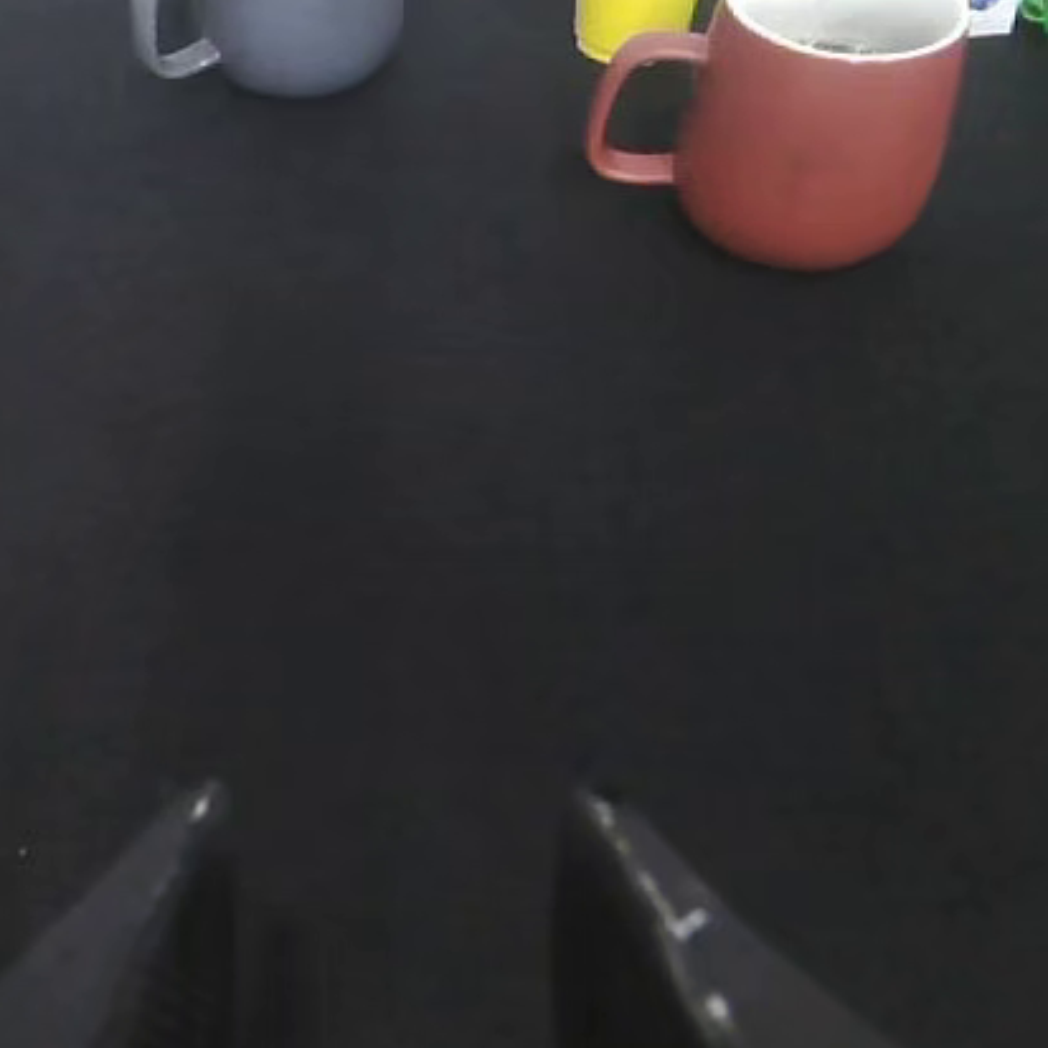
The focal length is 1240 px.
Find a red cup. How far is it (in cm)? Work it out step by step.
Position in the image: (818, 117)
Endpoints: (589, 124), (950, 124)
Apparent size = 950 - 589 = 361 px
Physical size ~ 11.7 cm
Distance from the camera = focal length * physical size / apparent size = 1240 * 11.7 / 361 = 40.2 cm
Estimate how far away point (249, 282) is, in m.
0.440
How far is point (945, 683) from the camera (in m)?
0.324
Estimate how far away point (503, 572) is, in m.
0.351
